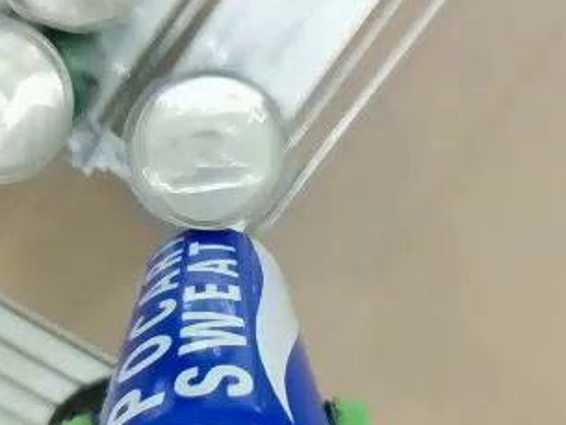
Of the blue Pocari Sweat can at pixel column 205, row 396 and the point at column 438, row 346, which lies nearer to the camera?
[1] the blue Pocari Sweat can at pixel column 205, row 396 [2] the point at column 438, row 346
[1]
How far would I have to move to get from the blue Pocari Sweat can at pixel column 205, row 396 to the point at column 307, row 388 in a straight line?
0.026 m
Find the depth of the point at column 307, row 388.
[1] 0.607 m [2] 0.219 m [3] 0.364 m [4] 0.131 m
[4]
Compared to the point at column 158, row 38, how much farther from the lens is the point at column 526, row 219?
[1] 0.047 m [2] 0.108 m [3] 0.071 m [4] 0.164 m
[3]
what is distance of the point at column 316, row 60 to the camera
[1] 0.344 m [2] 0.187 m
[1]
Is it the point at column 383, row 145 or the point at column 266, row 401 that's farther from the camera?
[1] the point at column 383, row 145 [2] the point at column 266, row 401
[1]
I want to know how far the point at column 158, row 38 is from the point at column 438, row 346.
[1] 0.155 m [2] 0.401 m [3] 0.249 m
[3]
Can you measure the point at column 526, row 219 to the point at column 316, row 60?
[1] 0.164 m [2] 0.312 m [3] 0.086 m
[1]
